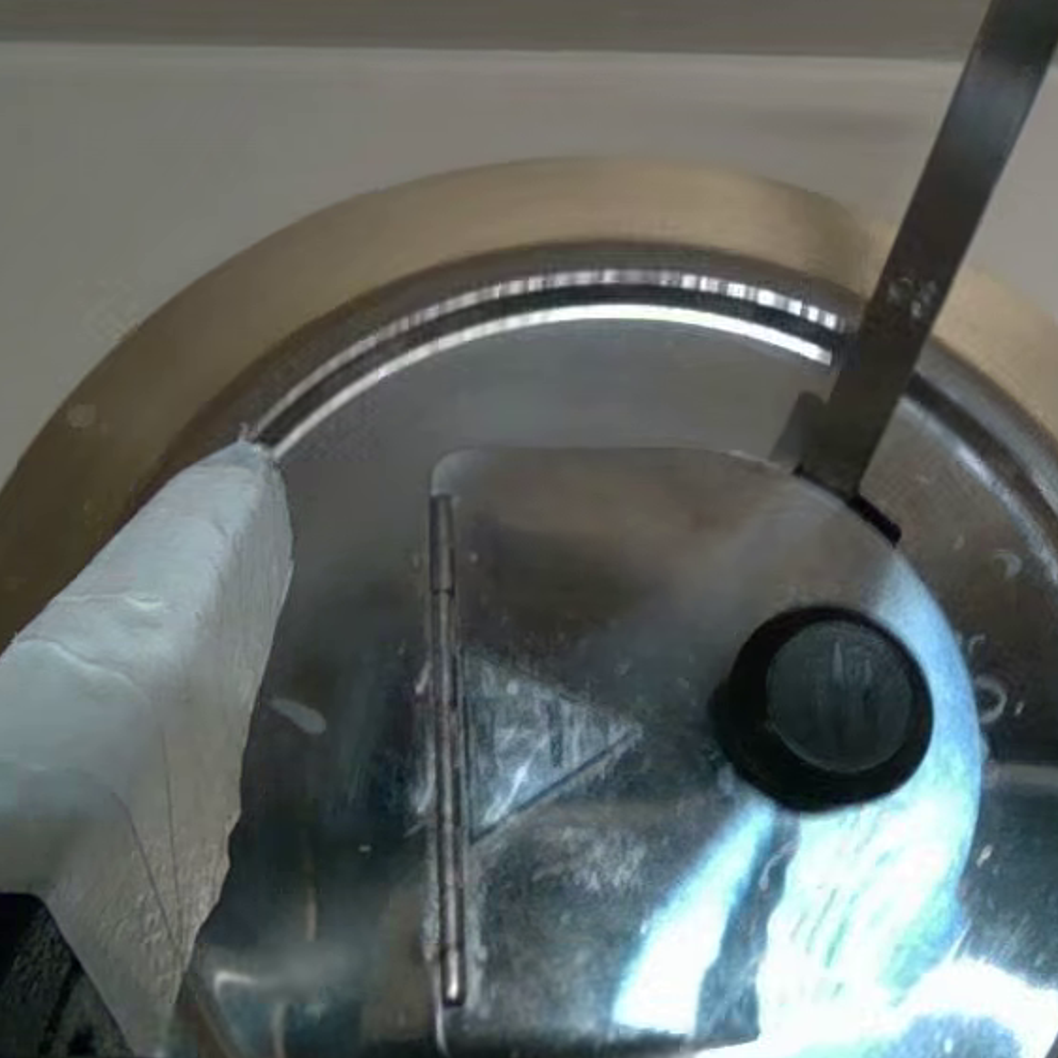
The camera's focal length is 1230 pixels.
Input: The camera defines the axes x right, y up, z forward. What's the position of the black dome knob relative to it in centimeters?
Output: (4.1, -2.9, 25.2)
Input: In the camera's frame, with x right, y up, z forward, what is the (x, y, z) position of the lid in centimeters?
Output: (1.3, -7.1, 24.4)
